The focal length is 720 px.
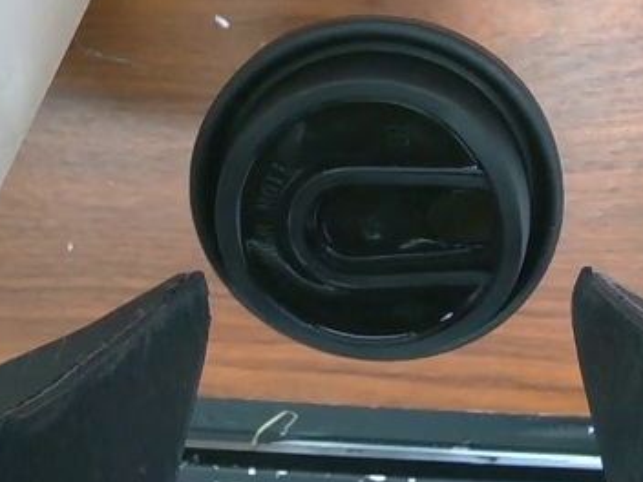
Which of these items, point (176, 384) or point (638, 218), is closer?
point (176, 384)

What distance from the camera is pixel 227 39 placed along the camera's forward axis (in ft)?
0.824

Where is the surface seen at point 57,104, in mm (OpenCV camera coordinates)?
(-96, -50, 269)

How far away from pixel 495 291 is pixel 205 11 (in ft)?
0.486

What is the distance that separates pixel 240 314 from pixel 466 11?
0.493 feet

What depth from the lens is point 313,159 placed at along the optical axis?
0.158 meters

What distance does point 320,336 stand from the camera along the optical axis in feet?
0.583

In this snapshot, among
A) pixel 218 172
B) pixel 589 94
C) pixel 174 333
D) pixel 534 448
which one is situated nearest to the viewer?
pixel 174 333

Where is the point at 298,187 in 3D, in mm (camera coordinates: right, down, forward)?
(-5, -12, 162)

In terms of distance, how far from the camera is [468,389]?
30.7 centimetres

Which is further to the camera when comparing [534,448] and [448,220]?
[534,448]

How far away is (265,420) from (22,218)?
13.3 cm

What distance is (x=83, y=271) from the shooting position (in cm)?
30.1

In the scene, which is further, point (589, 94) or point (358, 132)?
point (589, 94)

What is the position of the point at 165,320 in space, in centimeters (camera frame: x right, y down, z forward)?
(-2.6, 1.3, 12.6)

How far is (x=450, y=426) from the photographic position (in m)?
0.319

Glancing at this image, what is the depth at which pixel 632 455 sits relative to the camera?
0.361ft

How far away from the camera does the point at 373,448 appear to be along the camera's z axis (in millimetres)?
330

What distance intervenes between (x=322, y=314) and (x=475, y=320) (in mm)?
37

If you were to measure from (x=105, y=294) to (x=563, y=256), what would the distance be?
0.608 feet

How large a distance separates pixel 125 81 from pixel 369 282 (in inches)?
5.55

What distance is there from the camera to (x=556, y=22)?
23.5 cm

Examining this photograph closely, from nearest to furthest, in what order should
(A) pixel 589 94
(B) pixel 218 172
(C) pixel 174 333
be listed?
(C) pixel 174 333 → (B) pixel 218 172 → (A) pixel 589 94
